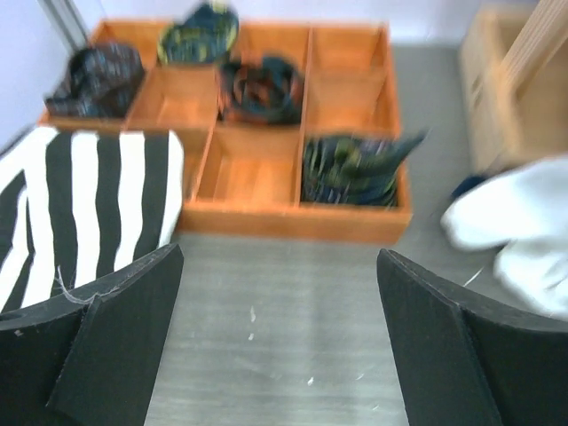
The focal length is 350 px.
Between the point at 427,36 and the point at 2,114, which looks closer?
the point at 2,114

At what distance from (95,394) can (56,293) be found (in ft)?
0.780

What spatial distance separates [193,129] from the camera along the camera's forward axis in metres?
0.325

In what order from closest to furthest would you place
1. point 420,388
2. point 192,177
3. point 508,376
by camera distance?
point 508,376 < point 420,388 < point 192,177

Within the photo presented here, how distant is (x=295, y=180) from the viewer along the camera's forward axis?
0.311m

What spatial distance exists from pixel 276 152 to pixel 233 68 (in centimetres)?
9.3

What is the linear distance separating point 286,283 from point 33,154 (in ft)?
0.761

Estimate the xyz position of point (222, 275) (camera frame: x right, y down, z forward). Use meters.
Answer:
(-0.053, 0.052, 0.299)

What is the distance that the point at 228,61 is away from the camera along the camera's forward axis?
34.0cm

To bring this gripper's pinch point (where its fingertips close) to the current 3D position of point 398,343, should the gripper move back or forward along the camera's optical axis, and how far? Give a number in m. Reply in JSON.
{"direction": "back", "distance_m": 0.028}

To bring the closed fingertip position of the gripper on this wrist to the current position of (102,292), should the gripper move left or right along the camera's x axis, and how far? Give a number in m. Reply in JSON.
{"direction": "left", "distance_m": 0.046}

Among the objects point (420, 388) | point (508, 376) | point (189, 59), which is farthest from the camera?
point (189, 59)

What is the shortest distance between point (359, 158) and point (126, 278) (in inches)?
8.27

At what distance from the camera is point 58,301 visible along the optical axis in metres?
0.085

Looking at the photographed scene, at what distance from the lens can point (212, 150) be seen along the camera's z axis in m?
0.322

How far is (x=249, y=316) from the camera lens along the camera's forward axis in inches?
11.09

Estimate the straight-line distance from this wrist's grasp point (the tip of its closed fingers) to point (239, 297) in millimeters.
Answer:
154

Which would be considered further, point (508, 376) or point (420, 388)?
point (420, 388)

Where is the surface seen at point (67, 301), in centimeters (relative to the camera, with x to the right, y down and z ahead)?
(-5.3, 2.1, 8.5)

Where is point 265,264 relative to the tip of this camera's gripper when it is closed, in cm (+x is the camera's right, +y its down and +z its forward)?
(-1.4, 2.7, 15.4)

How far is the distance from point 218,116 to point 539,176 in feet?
0.885

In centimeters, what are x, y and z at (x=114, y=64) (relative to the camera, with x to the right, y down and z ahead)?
(-17.1, -15.2, 34.7)

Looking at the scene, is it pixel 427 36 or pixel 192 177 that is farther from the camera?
pixel 427 36

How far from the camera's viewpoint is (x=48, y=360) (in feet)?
0.212

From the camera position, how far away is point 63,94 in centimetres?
33.7

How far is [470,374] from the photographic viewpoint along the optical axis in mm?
76

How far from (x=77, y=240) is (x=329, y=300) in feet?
0.692
